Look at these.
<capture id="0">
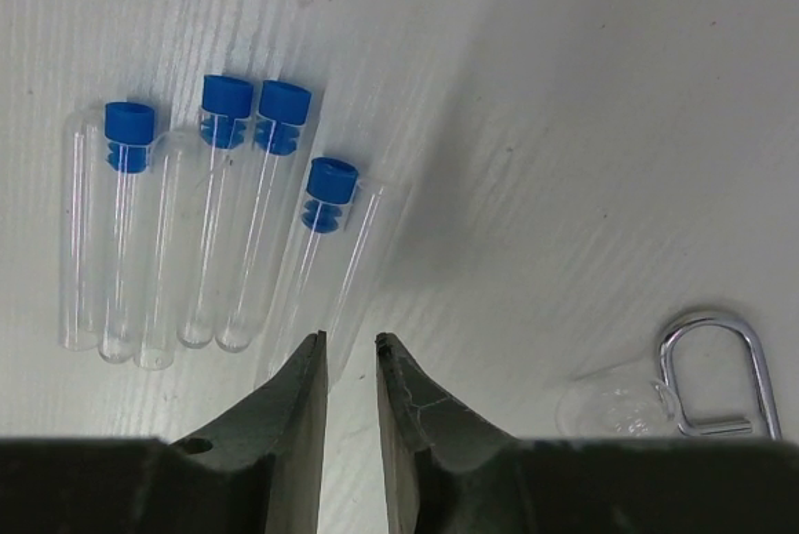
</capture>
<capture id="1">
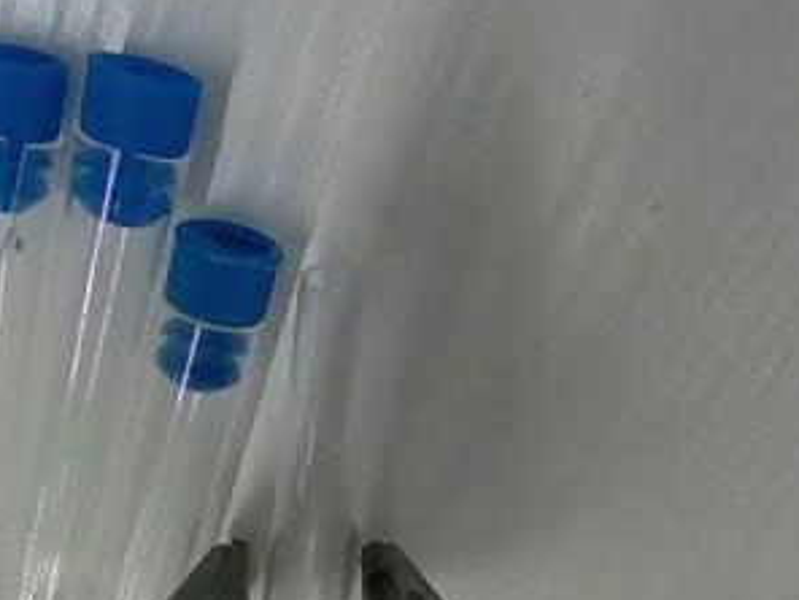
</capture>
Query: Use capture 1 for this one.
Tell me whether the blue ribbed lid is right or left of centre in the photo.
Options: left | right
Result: left
